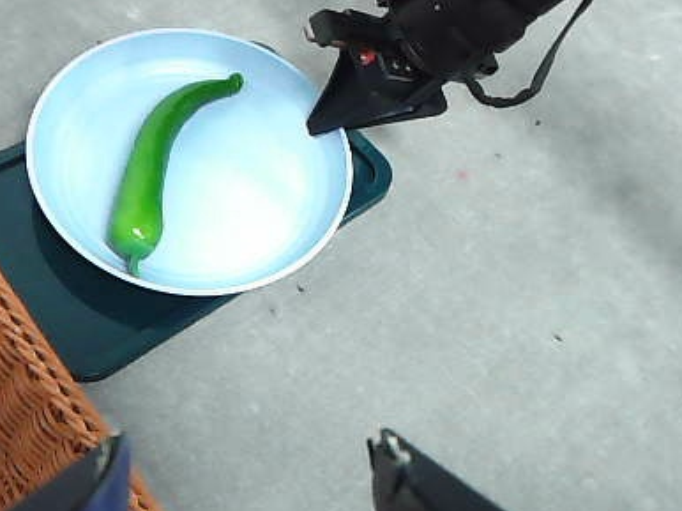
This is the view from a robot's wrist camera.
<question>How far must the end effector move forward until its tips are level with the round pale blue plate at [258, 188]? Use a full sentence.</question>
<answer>The forward distance from the fingertips along the gripper's axis to the round pale blue plate at [258, 188] is 40 cm.</answer>
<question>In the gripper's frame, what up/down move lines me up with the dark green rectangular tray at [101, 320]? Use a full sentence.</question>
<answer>The up/down move of the end effector in its own frame that lines it up with the dark green rectangular tray at [101, 320] is 10 cm down.</answer>
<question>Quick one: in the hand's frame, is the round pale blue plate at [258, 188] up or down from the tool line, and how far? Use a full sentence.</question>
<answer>The gripper's vertical error to the round pale blue plate at [258, 188], expressed in its own frame, is 5 cm down.</answer>
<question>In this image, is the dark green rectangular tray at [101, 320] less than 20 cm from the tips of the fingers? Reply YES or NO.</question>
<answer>NO</answer>
